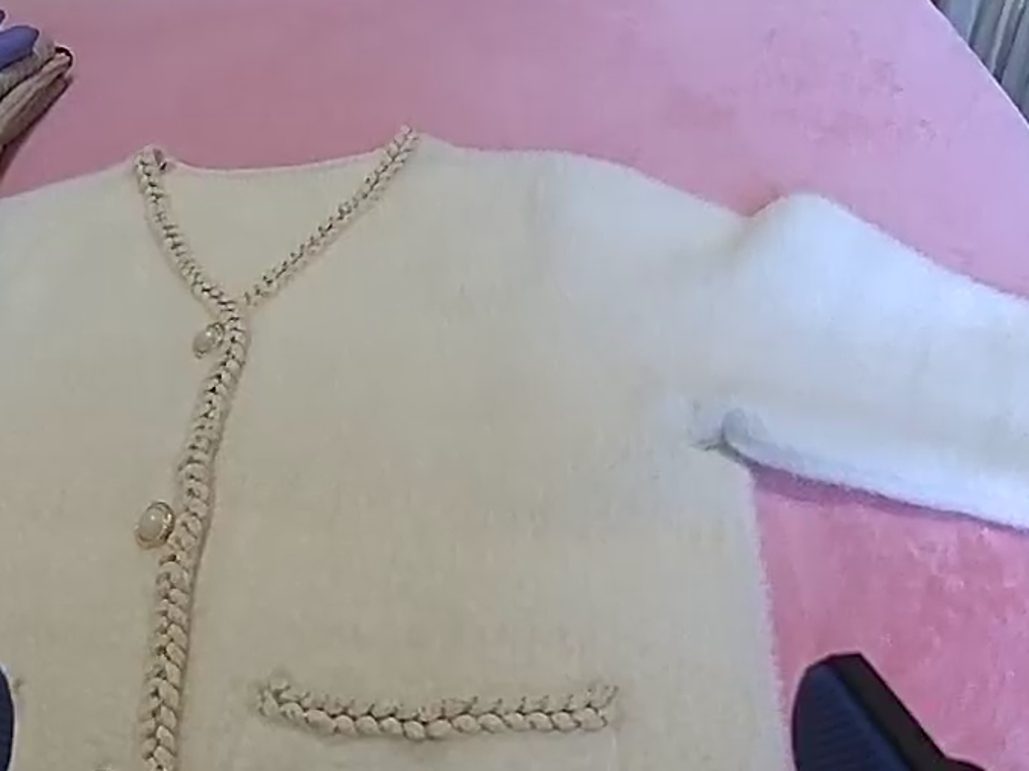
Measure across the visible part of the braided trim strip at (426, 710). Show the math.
Actual span ≈ 14.0 cm
Edges: (258, 707), (612, 714)
Span in the image = sqrt((612 - 258)^2 + (714 - 707)^2) = 354 px
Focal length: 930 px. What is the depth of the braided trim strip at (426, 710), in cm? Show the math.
Depth = focal length * actual span / span in the image = 930 * 14.0 / 354 = 36.8 cm
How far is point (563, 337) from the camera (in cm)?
48.3
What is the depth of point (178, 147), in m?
0.700
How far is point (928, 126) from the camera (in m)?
0.599
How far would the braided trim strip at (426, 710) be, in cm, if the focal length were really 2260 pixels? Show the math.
Depth = focal length * actual span / span in the image = 2260 * 14.0 / 354 = 89.4 cm
